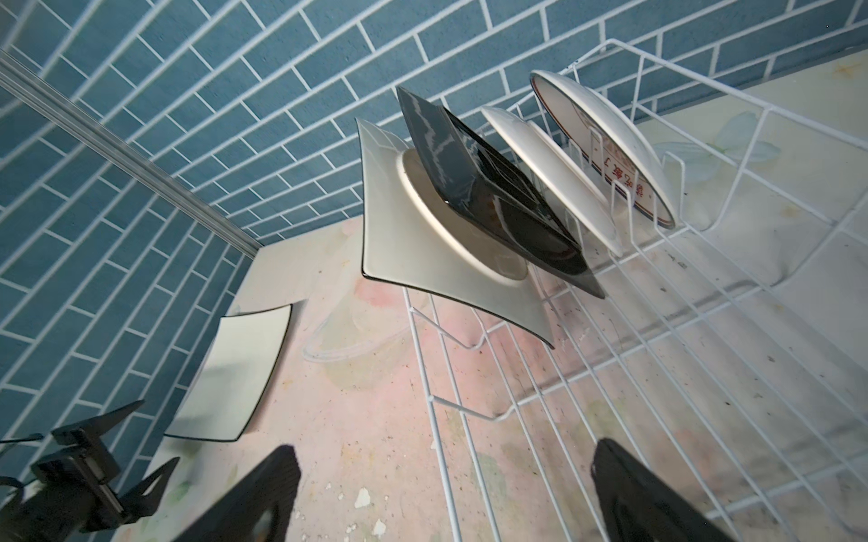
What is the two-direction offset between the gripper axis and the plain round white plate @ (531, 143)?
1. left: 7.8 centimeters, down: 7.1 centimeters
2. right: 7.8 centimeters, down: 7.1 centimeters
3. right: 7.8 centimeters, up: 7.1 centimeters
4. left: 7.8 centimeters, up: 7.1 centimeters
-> 3. right: 7.8 centimeters, up: 7.1 centimeters
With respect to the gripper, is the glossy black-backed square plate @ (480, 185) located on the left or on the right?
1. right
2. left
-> 1. right
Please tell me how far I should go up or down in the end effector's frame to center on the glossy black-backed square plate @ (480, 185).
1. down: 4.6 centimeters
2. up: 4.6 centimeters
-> 2. up: 4.6 centimeters
